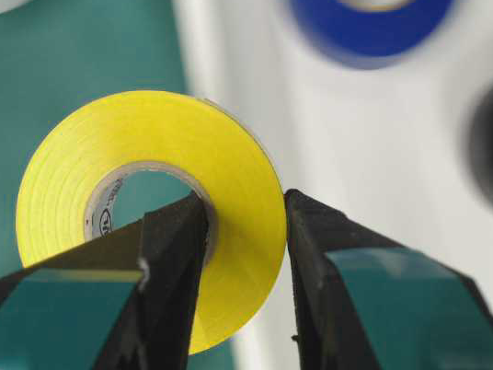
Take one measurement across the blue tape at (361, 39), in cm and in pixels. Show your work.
Real size ~ 6.2 cm
Edges: (294, 13), (445, 13)
Apparent size = 445 - 294 = 151 px
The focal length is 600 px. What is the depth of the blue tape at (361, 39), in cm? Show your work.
Depth = focal length * real size / apparent size = 600 * 6.2 / 151 = 24.6 cm
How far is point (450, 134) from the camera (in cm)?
26.2
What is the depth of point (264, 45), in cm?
25.8
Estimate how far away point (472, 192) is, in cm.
26.0
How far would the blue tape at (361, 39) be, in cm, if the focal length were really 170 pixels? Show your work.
Depth = focal length * real size / apparent size = 170 * 6.2 / 151 = 7.0 cm
